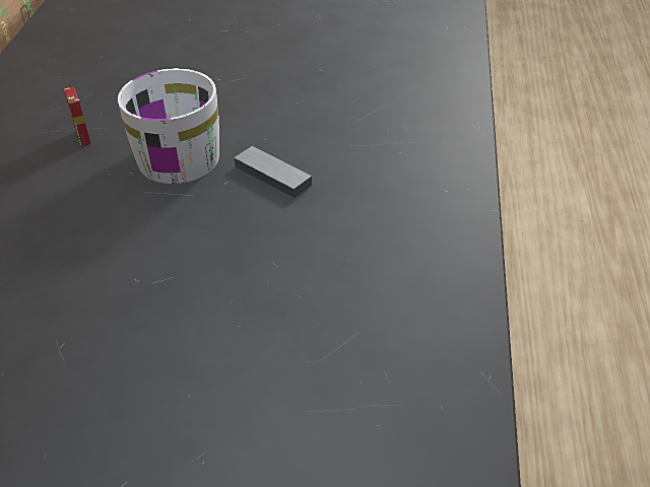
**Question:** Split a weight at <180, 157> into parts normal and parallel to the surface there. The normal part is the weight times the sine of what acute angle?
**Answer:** Approximately 5 degrees.

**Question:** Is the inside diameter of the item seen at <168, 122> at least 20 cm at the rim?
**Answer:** Nope.

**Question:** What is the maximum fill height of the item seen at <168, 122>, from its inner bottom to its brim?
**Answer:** Approximately 8 cm.

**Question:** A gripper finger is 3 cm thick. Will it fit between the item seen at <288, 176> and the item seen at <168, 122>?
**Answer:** Nope.

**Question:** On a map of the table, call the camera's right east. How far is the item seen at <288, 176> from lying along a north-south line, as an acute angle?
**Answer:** Approximately 48 degrees.

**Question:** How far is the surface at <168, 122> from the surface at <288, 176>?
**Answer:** Approximately 13 cm.

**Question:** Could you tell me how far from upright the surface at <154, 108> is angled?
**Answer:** Approximately 4 degrees.

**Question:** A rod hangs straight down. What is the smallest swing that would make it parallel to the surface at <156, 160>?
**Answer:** Approximately 5 degrees.

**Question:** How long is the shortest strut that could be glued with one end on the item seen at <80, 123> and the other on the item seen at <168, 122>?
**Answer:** Approximately 6 cm.

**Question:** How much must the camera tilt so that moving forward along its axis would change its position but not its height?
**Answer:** Approximately 42 degrees.

